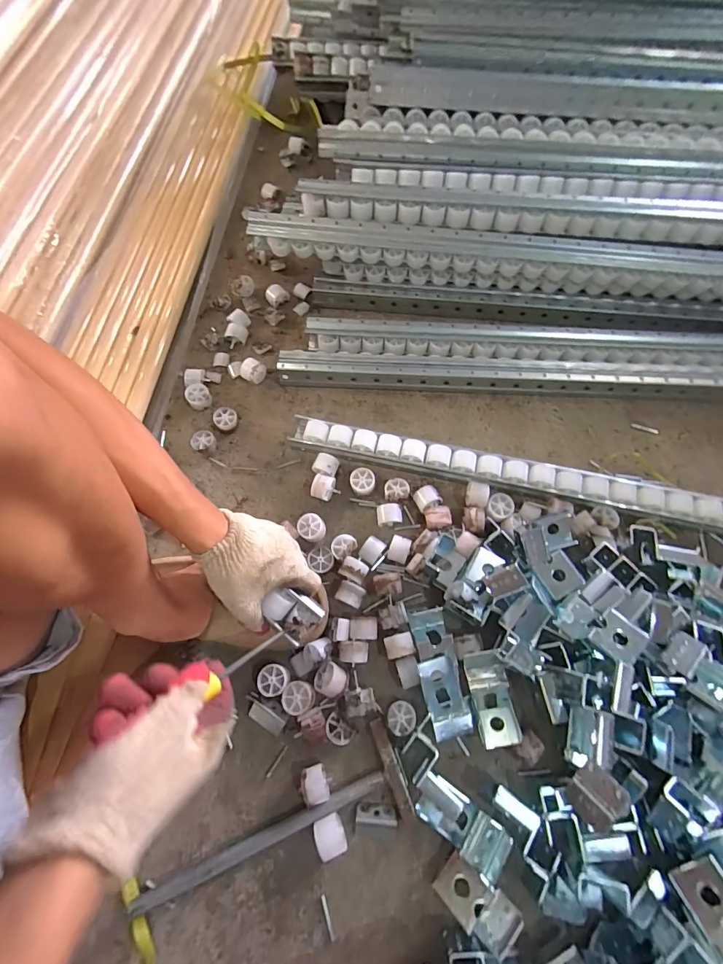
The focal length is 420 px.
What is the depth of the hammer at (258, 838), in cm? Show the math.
Edge pixels: (131, 917), (388, 742)
Actual span across the view: about 33.6 cm
Apparent span = sqrt((388 - 131)^2 + (917 - 742)^2) = 311 px
Distance from the camera = focal length * actual span / apparent span = 420 * 33.6 / 311 = 45.4 cm
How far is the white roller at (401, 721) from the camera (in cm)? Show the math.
Edge pixels: (401, 699), (401, 738)
Actual span across the view: about 4.5 cm
Apparent span = 738 - 699 = 39 px
Distance from the camera = focal length * actual span / apparent span = 420 * 4.5 / 39 = 48.5 cm
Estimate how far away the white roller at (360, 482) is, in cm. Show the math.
Edge pixels: (362, 467), (362, 497)
Actual span across the view: about 4.4 cm
Apparent span = 497 - 467 = 30 px
Distance from the camera = focal length * actual span / apparent span = 420 * 4.4 / 30 = 61.6 cm
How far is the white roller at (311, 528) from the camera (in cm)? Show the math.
Edge pixels: (312, 512), (312, 543)
Actual span across the view: about 4.3 cm
Apparent span = 543 - 512 = 31 px
Distance from the camera = focal length * actual span / apparent span = 420 * 4.3 / 31 = 58.3 cm
